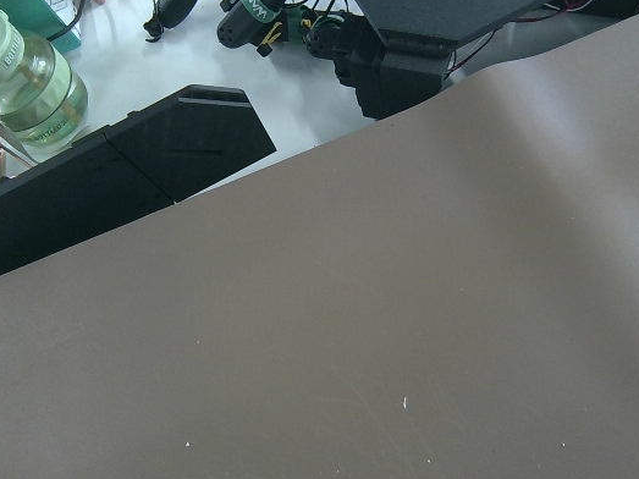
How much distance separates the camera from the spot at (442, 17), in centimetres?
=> Approximately 43.4 cm.
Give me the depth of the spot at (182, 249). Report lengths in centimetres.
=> Its depth is about 43.3 cm.
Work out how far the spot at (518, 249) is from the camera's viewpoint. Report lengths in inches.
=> That's 15.0 in.
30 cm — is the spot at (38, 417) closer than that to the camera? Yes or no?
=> No.
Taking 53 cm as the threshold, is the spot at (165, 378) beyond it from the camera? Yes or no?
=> No.
